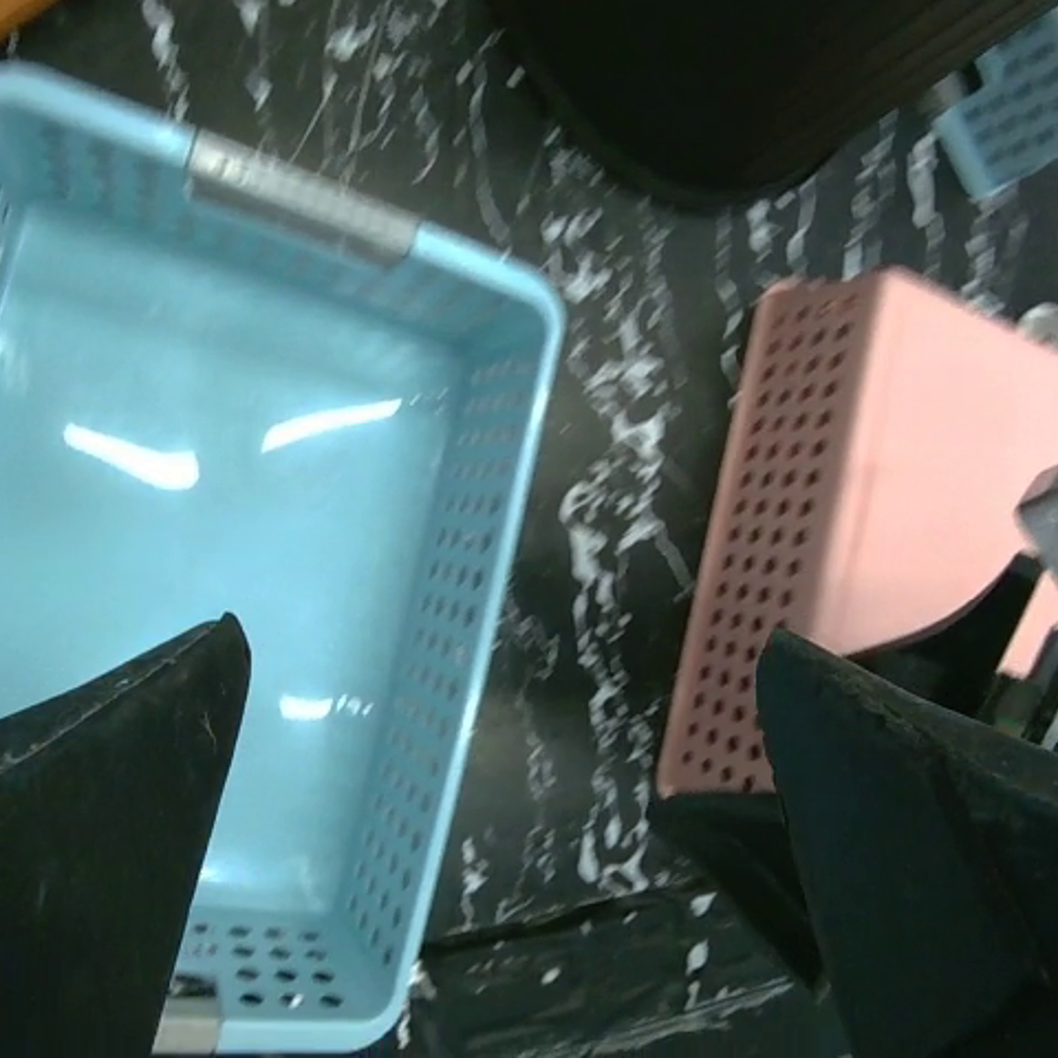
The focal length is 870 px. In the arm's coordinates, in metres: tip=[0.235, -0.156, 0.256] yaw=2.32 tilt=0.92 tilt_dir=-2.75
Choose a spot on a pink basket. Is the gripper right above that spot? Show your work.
Pink basket: at (900, 417)
Going straight down, the gripper lands at: (276, 565)
Gap right in the image ≈ 0.274 m
Gap up in the image ≈ 0.067 m
Image right, in the arm's axes = (cos(yaw), sin(yaw)) = (cos(2.32), sin(2.32)) = (-0.681, 0.732)
Image up, in the arm's axes = (-sin(yaw), cos(yaw)) = (-0.732, -0.681)
Move = gap right × image right + gap up × image up = 0.274 × (-0.681, 0.732) + 0.067 × (-0.732, -0.681) = (-0.236, 0.155) m
Target = tip + move = (0.235, -0.156) + (-0.236, 0.155) = (-0.001, -0.001) m
Distance to move = √((-0.236)² + 0.155²) = 0.282 m
Lined up (within 0.02 m)? 0.282 ≥ 0.02, so no
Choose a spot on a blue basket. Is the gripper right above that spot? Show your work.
Blue basket: at (188, 384)
Going straight down, the gripper lands at: (276, 565)
Gap right in the image ≈ -0.035 m
Gap up in the image ≈ 0.077 m
Image right, in the arm's axes = (cos(yaw), sin(yaw)) = (cos(2.32), sin(2.32)) = (-0.681, 0.732)
Image up, in the arm's axes = (-sin(yaw), cos(yaw)) = (-0.732, -0.681)
Move = gap right × image right + gap up × image up = -0.035 × (-0.681, 0.732) + 0.077 × (-0.732, -0.681) = (-0.033, -0.078) m
Target = tip + move = (0.235, -0.156) + (-0.033, -0.078) = (0.202, -0.234) m
Distance to move = √((-0.033)² + (-0.078)²) = 0.085 m
Lined up (within 0.02 m)? 0.085 ≥ 0.02, so no
